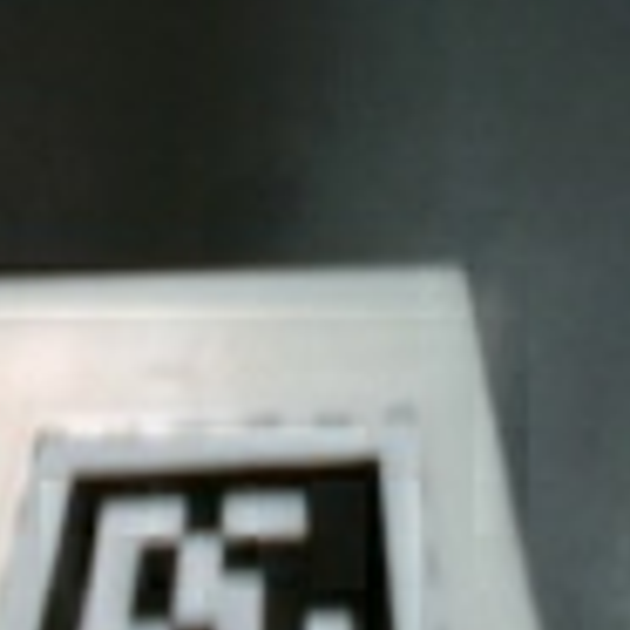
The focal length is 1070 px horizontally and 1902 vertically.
<question>From the camera, how far is point <138, 16>? Report lengths in m. Digits only.</question>
<answer>0.126</answer>
<question>Looking at this photo, what's the depth of point <247, 57>? Report lengths in m. Digits only.</question>
<answer>0.128</answer>
<question>Tell me how far it is between point <579, 64> and point <626, 491>. Report lengths in m. Digits only.</question>
<answer>0.036</answer>
<question>Estimate the camera's range to point <538, 450>. Report lengths in m. Digits only.</question>
<answer>0.144</answer>
<question>Can you tell how far point <579, 64> is from the camera? Report lengths in m. Digits only.</question>
<answer>0.129</answer>
